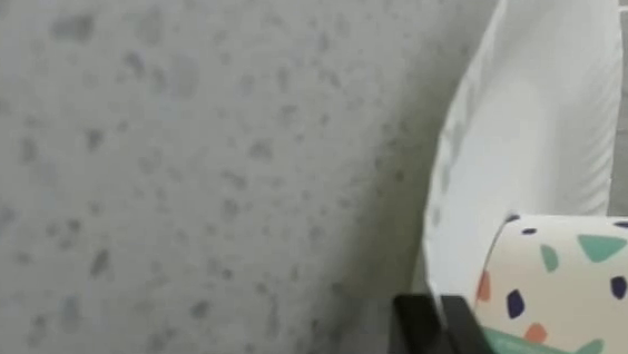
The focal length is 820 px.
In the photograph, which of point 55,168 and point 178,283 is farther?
point 178,283

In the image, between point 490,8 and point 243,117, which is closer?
point 243,117

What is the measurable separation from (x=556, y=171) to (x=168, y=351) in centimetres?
20.1

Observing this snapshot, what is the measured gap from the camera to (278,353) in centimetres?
13.5

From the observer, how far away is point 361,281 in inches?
6.44

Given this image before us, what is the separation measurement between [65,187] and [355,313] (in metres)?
0.087

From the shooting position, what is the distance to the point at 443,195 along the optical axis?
189 mm

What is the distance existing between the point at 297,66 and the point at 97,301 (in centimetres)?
5.3

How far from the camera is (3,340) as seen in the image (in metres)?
0.082

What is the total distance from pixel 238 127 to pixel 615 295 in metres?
0.139

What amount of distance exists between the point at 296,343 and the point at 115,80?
6.5 cm

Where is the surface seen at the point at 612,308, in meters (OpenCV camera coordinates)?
(0.078, 0.035, 0.215)

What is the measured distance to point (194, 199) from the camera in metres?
0.109

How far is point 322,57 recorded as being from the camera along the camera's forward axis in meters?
0.137

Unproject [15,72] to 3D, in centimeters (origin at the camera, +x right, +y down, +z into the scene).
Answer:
(-2.9, -1.0, 8.0)

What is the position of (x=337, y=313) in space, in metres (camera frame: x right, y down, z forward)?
(0.004, 0.026, 0.154)

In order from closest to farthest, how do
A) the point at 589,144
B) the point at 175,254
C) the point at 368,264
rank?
the point at 175,254 → the point at 368,264 → the point at 589,144

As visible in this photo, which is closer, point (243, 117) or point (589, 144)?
point (243, 117)

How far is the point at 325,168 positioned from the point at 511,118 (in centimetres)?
10.7

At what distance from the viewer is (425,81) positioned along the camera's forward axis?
0.594ft

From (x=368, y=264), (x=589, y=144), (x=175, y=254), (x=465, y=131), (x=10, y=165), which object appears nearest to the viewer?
(x=10, y=165)

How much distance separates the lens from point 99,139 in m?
0.091

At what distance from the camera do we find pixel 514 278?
0.231 metres
